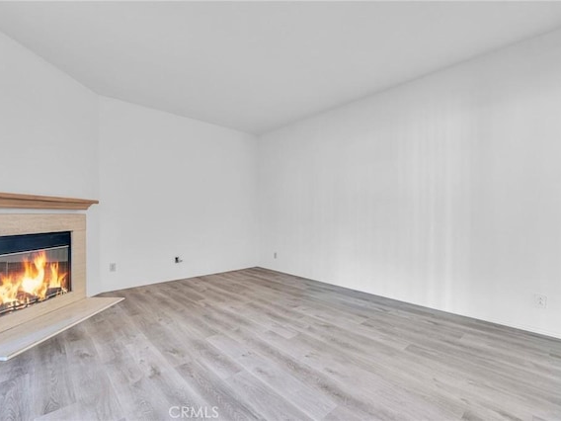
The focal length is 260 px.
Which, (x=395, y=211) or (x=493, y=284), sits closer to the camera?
(x=493, y=284)

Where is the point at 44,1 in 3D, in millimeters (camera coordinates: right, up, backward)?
(-1764, 1562, -1900)

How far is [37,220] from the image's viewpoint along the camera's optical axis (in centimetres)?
256

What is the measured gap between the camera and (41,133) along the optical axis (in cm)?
266

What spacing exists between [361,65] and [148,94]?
2.70 m

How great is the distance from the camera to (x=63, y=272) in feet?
9.54

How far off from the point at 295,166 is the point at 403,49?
7.94ft

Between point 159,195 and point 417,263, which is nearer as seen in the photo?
point 417,263

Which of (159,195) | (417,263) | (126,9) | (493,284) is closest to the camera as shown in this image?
(126,9)

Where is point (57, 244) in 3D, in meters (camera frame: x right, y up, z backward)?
(-2.48, -0.38, -2.83)

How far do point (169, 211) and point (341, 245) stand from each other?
2.74 metres

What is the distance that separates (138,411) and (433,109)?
3759 millimetres

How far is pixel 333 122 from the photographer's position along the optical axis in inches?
161

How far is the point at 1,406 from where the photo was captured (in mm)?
1419

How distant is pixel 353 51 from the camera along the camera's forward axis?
2.61m

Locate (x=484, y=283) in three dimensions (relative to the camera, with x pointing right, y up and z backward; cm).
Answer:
(204, -73, -271)

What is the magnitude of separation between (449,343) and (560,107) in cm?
224

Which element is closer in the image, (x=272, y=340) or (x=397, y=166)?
(x=272, y=340)

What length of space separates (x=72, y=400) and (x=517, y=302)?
141 inches

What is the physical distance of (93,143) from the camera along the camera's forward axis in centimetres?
336

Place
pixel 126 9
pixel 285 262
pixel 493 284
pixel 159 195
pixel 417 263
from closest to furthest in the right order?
pixel 126 9
pixel 493 284
pixel 417 263
pixel 159 195
pixel 285 262

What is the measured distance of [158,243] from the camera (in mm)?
4005

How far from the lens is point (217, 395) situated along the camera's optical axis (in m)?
1.57
